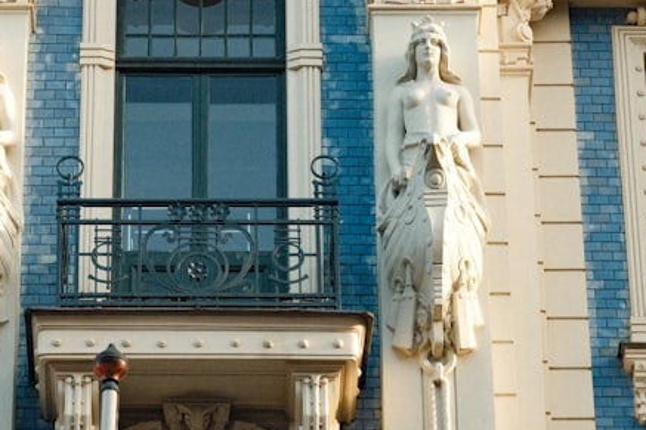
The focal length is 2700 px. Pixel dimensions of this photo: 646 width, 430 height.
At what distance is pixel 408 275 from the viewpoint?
61.8 feet

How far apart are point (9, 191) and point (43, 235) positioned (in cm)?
40

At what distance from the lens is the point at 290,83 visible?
20179 millimetres

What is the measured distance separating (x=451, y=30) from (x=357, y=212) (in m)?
1.63

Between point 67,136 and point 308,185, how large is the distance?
1.82 meters

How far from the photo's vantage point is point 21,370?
18.8 metres

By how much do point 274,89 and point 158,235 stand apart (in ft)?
5.88

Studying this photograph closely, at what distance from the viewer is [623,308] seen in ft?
67.5

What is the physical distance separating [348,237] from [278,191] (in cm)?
82

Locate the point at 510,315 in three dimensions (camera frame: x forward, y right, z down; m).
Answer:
(19.40, 1.34, 0.72)

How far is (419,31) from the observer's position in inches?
780

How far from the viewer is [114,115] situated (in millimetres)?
20196

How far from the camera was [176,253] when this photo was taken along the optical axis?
19.2 meters

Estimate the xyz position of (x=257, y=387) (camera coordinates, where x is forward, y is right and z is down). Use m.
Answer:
(18.69, -0.45, 1.20)

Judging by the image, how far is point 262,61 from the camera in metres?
20.6

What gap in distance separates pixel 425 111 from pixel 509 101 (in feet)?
5.75

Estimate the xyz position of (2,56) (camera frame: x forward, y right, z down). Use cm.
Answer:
(1998, -238, -118)

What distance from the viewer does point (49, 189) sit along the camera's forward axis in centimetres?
1960
